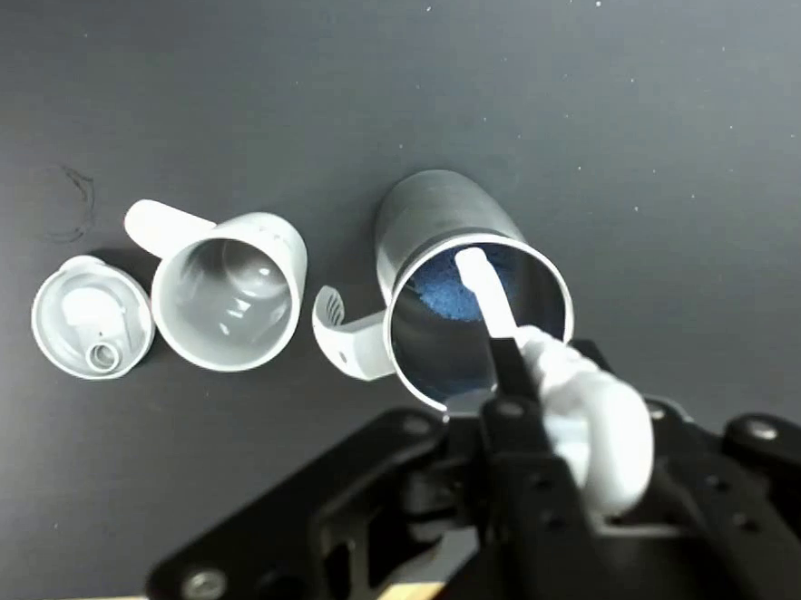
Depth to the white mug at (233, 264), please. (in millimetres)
503 millimetres
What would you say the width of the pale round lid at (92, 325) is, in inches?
3.5 inches
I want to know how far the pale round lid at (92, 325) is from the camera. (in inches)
19.8 inches
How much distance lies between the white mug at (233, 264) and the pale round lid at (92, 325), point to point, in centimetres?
11.6 centimetres
